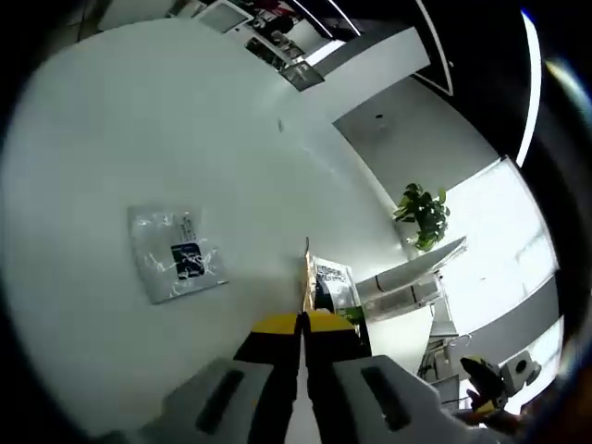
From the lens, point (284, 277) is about 17.7 cm away.
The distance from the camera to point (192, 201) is 13.6 cm.
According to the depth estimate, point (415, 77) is 250.5 cm from the camera.
